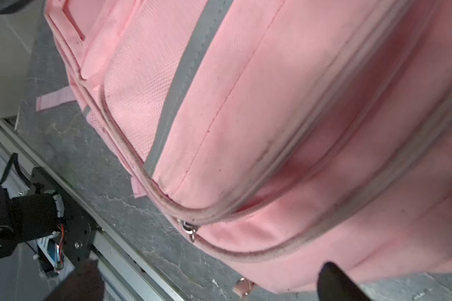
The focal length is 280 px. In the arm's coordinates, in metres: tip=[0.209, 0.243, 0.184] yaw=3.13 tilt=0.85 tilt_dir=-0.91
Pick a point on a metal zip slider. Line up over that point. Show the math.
Metal zip slider: pixel (188, 228)
Spot straight below the gripper: (273, 234)
Offset right in the picture ≈ -0.051 m
Offset up in the picture ≈ -0.003 m
Picture right, in the arm's axes = (cos(yaw), sin(yaw)) = (cos(3.13), sin(3.13)) = (-1.000, 0.012)
Picture up, in the arm's axes = (-sin(yaw), cos(yaw)) = (-0.012, -1.000)
Move = offset right · picture right + offset up · picture up = -0.051 · (-1.000, 0.012) + (-0.003) · (-0.012, -1.000) = (0.051, 0.002) m
Goal = tip + move = (0.209, 0.243) + (0.051, 0.002) = (0.260, 0.245) m
Distance to move = √(0.051² + 0.002²) = 0.051 m
Lined up before moving (within 0.02 m)? 0.051 ≥ 0.02, so no
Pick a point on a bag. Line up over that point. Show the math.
Bag: pixel (341, 40)
Spot straight below the gripper: (273, 234)
Offset right in the picture ≈ 0.041 m
Offset up in the picture ≈ 0.077 m
Picture right, in the arm's axes = (cos(yaw), sin(yaw)) = (cos(3.13), sin(3.13)) = (-1.000, 0.012)
Picture up, in the arm's axes = (-sin(yaw), cos(yaw)) = (-0.012, -1.000)
Move = offset right · picture right + offset up · picture up = 0.041 · (-1.000, 0.012) + 0.077 · (-0.012, -1.000) = (-0.042, -0.077) m
Goal = tip + move = (0.209, 0.243) + (-0.042, -0.077) = (0.167, 0.166) m
Distance to move = √((-0.042)² + (-0.077)²) = 0.088 m
Lined up before moving (within 0.02 m)? 0.088 ≥ 0.02, so no
